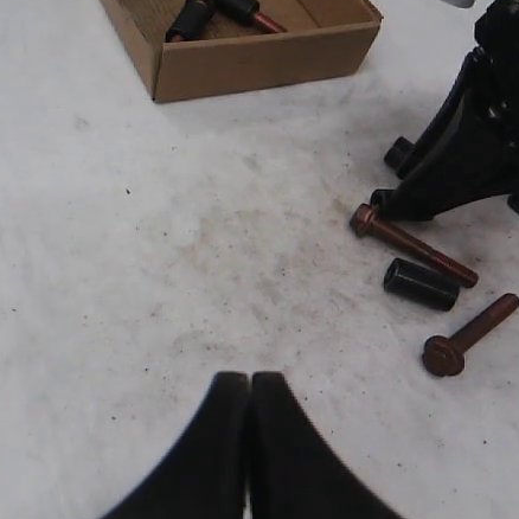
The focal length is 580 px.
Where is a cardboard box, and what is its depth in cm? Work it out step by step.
Position in the image: (206, 75)
Edges: (126, 46), (370, 46)
Apparent span = 370 - 126 = 244 px
True span ≈ 15.9 cm
Distance = focal length × true span / apparent span = 580 × 15.9 / 244 = 37.8 cm
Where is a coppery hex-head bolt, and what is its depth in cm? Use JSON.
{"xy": [443, 359], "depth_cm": 27.5}
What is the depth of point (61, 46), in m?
0.362
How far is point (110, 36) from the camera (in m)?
0.378
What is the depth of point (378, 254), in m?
0.321
